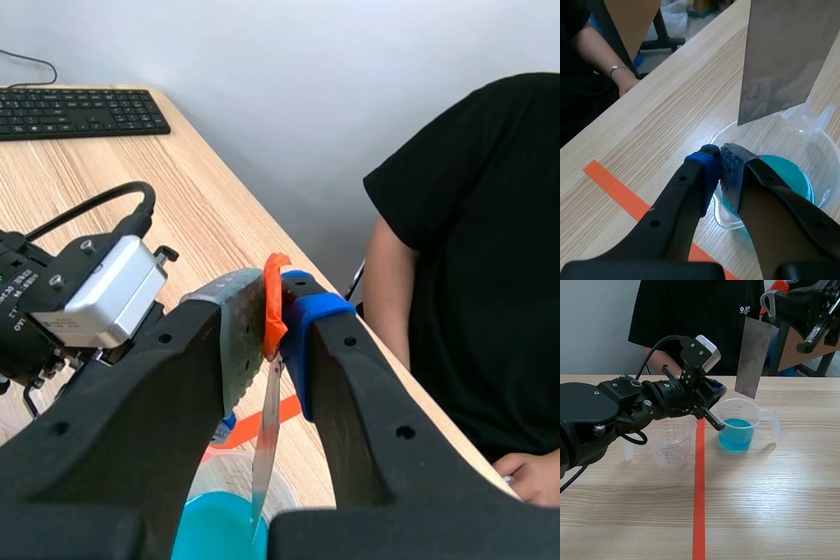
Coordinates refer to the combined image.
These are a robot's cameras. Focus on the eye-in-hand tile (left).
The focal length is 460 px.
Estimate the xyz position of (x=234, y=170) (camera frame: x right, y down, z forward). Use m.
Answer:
(-0.092, -0.222, 0.937)

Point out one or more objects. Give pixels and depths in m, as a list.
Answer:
- blue liquid (215, 525): 0.340 m

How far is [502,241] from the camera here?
59.6 cm

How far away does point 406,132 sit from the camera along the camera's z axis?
2.748 feet

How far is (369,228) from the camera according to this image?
994 millimetres

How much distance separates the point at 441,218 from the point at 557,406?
0.32 meters

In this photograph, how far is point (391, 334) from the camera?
0.69 metres

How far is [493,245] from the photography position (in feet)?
1.99

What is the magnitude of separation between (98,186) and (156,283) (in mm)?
474

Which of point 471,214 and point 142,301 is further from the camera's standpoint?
point 471,214

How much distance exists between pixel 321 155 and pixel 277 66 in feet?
0.60

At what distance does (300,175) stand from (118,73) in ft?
1.24

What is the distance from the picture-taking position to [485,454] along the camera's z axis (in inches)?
26.00

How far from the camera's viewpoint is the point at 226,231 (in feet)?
2.03

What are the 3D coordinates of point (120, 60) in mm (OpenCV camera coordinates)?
(-280, -389, 820)

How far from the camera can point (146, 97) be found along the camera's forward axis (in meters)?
0.78

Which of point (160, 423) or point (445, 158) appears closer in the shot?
point (160, 423)

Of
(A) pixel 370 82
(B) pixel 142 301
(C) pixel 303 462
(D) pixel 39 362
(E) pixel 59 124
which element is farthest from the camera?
(A) pixel 370 82
